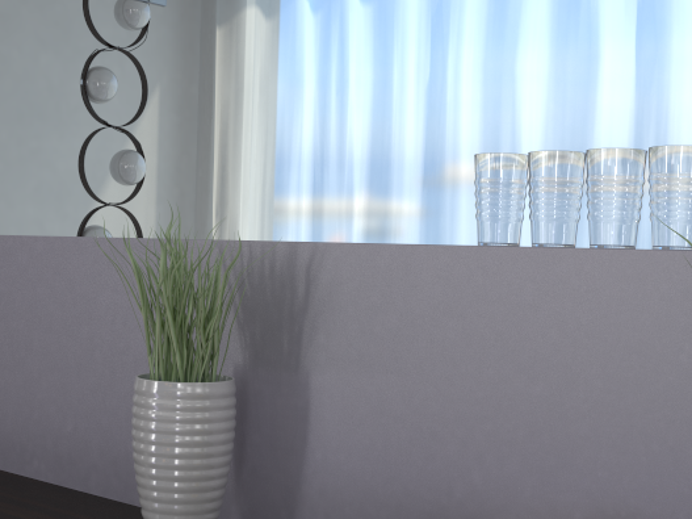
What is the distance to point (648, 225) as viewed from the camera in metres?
4.53

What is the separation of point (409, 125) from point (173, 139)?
1.49 meters

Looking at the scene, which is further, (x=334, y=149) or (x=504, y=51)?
(x=334, y=149)

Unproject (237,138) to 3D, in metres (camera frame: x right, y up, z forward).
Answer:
(-0.56, 0.62, 5.99)

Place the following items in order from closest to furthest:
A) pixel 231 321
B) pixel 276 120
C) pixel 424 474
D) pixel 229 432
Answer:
1. pixel 424 474
2. pixel 229 432
3. pixel 231 321
4. pixel 276 120

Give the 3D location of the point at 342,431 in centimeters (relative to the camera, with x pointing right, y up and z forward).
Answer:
(-1, -24, 163)

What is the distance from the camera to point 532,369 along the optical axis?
1.44m

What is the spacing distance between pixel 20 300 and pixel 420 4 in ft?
11.2

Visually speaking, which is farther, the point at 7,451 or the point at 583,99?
the point at 583,99

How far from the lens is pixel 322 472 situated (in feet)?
5.43

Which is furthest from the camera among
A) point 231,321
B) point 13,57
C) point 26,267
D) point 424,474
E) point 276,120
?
point 276,120

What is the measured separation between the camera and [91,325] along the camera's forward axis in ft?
6.58

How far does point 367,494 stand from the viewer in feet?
5.26

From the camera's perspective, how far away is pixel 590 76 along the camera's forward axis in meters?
4.73

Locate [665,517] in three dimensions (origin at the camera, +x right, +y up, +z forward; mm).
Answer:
(359, -290, 1323)

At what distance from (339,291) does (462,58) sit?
143 inches

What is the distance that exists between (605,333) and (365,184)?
4.02 meters

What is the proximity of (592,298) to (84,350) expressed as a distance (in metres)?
0.98

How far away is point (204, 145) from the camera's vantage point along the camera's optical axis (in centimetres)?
617

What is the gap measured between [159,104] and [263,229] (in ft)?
2.98

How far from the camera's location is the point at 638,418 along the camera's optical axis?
135 centimetres

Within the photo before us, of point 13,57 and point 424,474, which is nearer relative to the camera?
point 424,474

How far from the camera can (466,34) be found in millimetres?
5097
